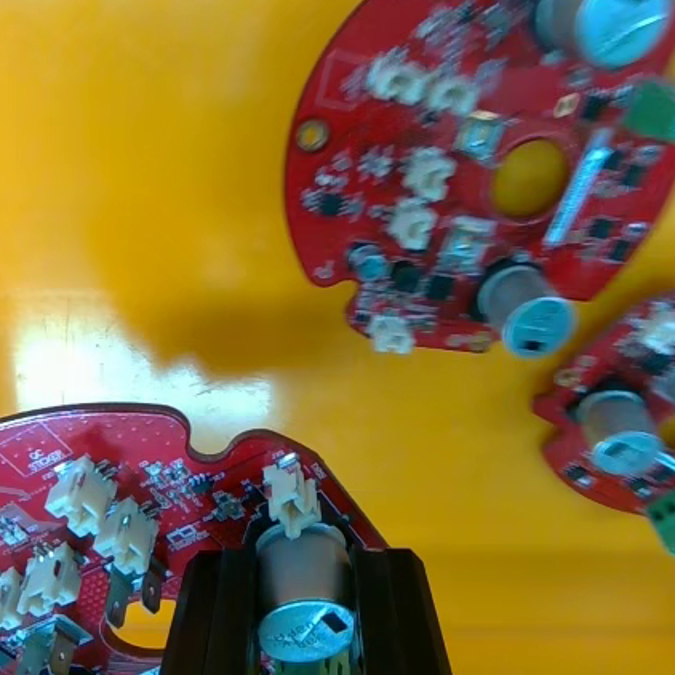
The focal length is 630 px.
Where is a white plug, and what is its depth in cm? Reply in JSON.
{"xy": [415, 226], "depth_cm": 13.0}
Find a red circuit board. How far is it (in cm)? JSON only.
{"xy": [347, 189], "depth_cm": 13.1}
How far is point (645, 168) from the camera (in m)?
0.138
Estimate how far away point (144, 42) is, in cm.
12.5
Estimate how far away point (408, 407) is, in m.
0.171
